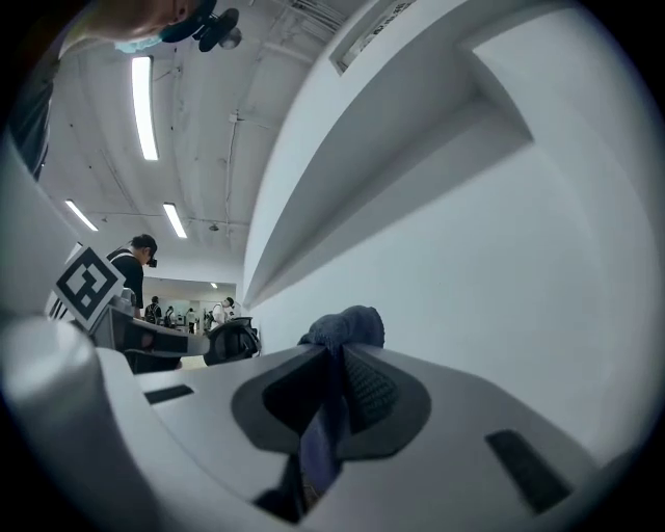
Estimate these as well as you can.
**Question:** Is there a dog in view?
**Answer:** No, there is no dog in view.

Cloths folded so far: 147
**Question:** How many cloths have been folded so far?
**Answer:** So far, 147 cloths have been folded.

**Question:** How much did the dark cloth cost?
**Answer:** Can't tell from the photo

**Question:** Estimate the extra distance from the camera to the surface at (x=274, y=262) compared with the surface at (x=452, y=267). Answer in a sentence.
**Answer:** The offset in depth of the surface at (x=274, y=262) relative to the surface at (x=452, y=267) is 697 mm.

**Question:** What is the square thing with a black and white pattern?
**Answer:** A printed fiducial marker

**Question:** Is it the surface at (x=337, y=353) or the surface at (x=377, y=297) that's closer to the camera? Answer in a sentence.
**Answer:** Comparing how far the surface at (x=337, y=353) and the surface at (x=377, y=297) are from the camera, the nearer is the surface at (x=337, y=353).

